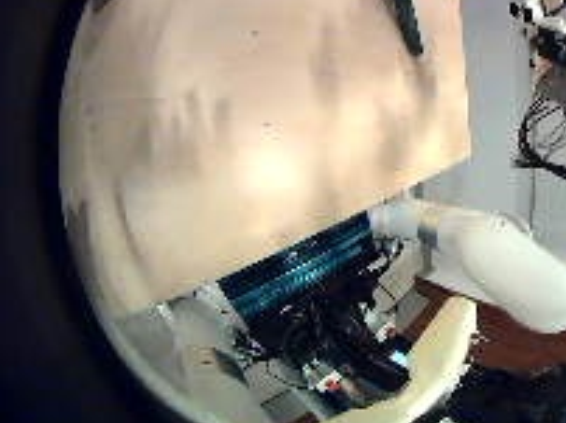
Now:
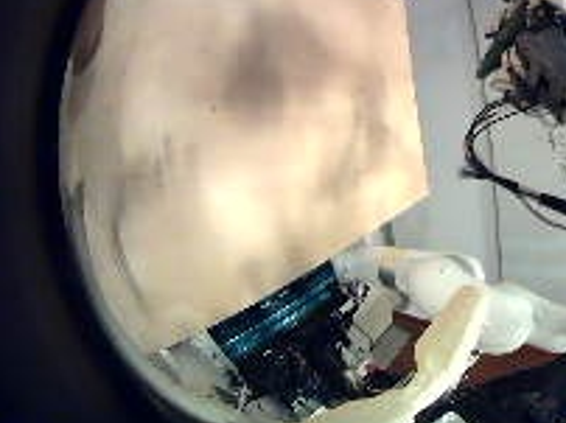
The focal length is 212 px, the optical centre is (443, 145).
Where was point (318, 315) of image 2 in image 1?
[343, 272]
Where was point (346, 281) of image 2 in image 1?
[380, 236]
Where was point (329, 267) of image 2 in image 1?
[364, 220]
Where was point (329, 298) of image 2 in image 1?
[359, 254]
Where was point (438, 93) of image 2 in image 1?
[483, 54]
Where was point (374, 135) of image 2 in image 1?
[421, 83]
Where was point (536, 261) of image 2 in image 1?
out of view
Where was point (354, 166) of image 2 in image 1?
[399, 112]
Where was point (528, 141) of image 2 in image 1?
out of view
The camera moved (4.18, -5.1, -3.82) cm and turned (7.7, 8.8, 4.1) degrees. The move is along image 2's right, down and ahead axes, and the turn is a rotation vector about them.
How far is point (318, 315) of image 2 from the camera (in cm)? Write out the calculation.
In image 1: (343, 272)
Lens distortion: too large to triangulate
Depth by eye ≈ 34.4 cm
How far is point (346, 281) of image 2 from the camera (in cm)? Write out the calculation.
In image 1: (380, 236)
Lens distortion: too large to triangulate
Depth by eye ≈ 41.3 cm
